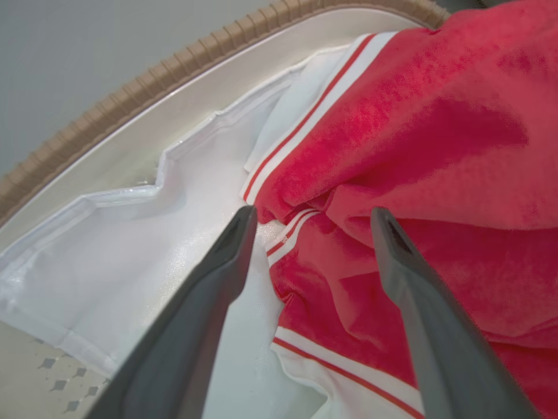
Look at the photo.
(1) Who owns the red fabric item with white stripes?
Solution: Can't tell from the photo.
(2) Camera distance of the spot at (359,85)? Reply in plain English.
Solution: The camera is 142 millimeters from the spot at (359,85).
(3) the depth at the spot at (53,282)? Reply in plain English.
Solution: 146 millimeters or so.
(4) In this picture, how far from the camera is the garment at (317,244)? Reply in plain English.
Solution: Somewhere near 181 millimeters.
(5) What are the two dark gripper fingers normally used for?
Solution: They are used to grasp and pick up objects.
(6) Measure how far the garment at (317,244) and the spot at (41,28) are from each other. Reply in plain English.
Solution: Looks like 358 millimeters.
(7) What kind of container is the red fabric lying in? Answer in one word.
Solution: Basket
